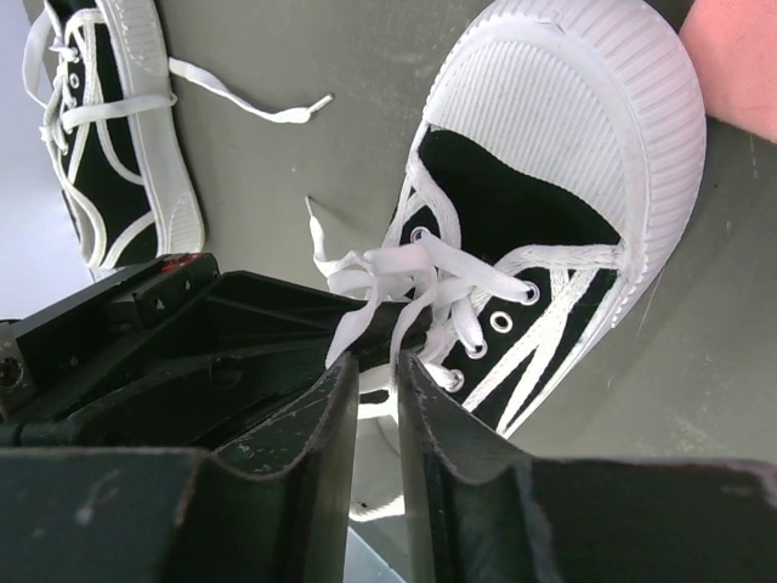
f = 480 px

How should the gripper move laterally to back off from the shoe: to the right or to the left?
left
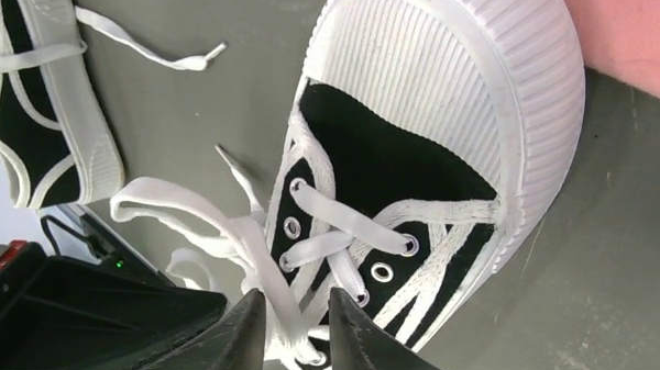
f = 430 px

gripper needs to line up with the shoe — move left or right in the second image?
right
